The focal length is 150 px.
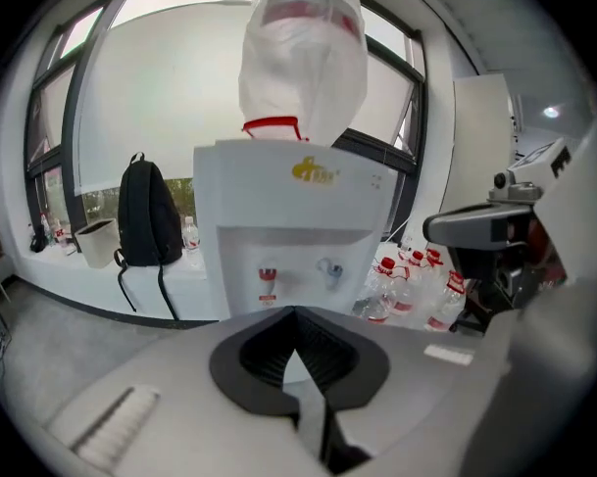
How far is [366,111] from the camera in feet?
2.685

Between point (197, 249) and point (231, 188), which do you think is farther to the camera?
point (197, 249)

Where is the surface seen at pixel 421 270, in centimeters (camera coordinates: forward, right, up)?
(67.6, 67.7, -18.0)

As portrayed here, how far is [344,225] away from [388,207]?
0.090m

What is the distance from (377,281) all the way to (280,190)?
61.3cm

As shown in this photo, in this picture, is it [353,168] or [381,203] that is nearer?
[353,168]

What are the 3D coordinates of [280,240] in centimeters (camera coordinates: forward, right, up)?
(21.1, -2.5, -0.3)

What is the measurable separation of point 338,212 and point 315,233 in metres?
0.047

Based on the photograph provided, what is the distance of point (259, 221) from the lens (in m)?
0.191

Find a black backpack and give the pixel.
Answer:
[148,217]

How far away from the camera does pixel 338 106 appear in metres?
0.203

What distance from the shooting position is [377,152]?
2.770 feet

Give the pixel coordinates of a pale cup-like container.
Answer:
(96, 243)

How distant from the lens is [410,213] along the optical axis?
1.116 m

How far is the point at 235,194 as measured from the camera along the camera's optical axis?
168 millimetres

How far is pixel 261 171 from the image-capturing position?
6.44 inches

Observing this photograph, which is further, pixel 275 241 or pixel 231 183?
pixel 275 241

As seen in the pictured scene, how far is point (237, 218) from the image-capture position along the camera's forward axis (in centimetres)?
18.2

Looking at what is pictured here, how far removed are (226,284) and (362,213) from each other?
0.812 ft
